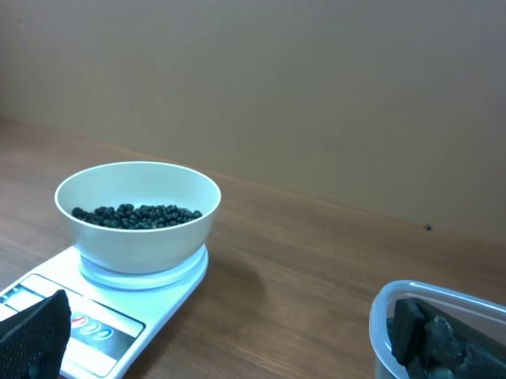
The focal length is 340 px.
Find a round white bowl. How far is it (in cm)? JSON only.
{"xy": [140, 183], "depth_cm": 43.5}
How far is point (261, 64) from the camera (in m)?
0.595
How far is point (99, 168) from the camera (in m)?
0.401
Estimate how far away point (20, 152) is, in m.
0.697
